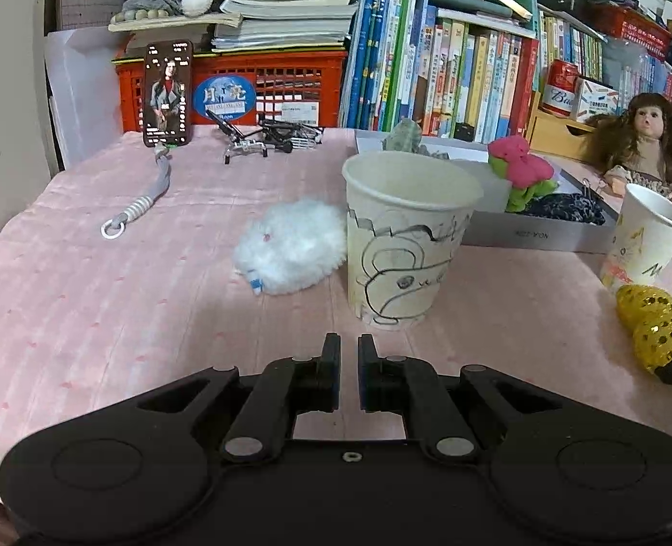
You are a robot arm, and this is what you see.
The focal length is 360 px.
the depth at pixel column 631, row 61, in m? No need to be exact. 0.46 m.
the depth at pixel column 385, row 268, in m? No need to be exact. 0.19 m.
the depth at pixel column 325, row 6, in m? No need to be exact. 0.42 m.
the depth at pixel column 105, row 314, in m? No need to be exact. 0.20 m.
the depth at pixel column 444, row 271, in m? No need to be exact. 0.20 m.
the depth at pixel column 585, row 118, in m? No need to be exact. 0.56 m.
